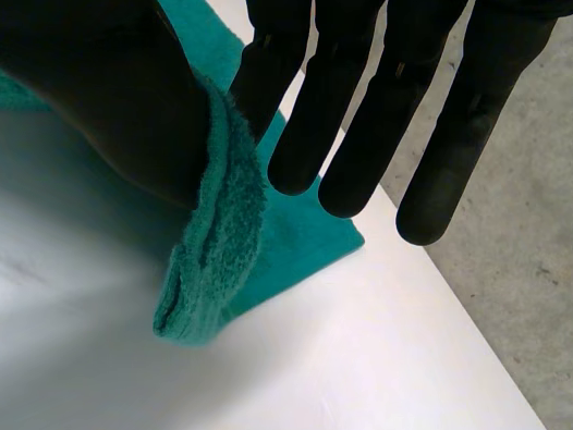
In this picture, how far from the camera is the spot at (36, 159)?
0.220 m

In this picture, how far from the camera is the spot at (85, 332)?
0.188 m

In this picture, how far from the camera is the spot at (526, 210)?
0.521 m

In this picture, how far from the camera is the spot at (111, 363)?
0.189 m

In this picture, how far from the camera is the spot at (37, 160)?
0.221 m

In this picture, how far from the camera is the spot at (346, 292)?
0.368 m

